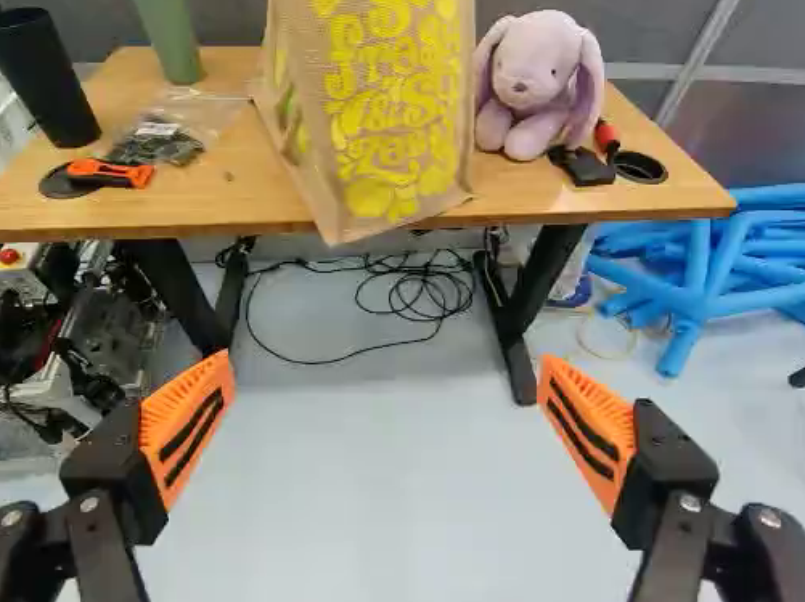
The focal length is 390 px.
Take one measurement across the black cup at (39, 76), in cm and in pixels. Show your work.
True size ≈ 8.0 cm
Edge pixels: (17, 92), (67, 58)
Apparent size = √((67 - 17)² + (92 - 58)²) = 60 px
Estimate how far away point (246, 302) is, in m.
1.283
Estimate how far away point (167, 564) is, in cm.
81.9
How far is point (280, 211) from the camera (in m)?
0.507
